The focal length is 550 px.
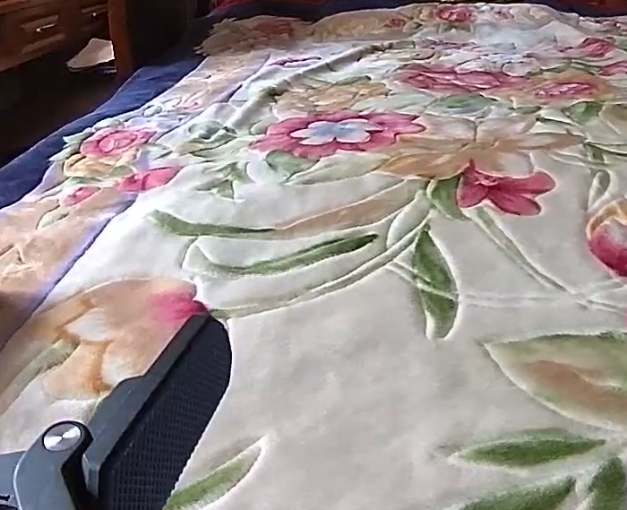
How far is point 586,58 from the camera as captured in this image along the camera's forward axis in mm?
924

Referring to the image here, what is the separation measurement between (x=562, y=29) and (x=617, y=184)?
0.990m

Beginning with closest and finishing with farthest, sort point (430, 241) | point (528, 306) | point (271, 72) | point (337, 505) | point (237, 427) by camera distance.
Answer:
point (337, 505), point (237, 427), point (528, 306), point (430, 241), point (271, 72)

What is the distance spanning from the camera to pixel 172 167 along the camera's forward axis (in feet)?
2.037

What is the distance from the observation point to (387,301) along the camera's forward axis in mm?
358

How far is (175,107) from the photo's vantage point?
878 millimetres

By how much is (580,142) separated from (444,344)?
1.212 feet

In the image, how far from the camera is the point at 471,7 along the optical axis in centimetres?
140.5

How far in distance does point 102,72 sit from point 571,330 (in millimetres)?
1409

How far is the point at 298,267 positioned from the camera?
40.3cm

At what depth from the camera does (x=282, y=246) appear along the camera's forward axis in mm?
432

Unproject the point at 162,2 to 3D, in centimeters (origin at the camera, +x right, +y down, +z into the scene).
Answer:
(-41.1, -61.2, 126.5)

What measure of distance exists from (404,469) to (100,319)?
0.229m

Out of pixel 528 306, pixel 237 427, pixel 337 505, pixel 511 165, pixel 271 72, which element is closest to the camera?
pixel 337 505

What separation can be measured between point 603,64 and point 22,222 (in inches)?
37.99

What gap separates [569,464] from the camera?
226mm

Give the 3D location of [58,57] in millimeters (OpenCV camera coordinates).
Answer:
(-804, -548, 1478)

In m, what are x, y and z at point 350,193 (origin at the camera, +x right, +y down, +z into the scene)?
(0.034, -0.057, 0.508)

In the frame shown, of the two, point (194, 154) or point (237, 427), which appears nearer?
point (237, 427)

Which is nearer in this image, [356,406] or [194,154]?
[356,406]

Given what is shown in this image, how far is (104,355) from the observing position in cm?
32.8

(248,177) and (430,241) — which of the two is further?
(248,177)

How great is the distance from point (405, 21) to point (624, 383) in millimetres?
1304
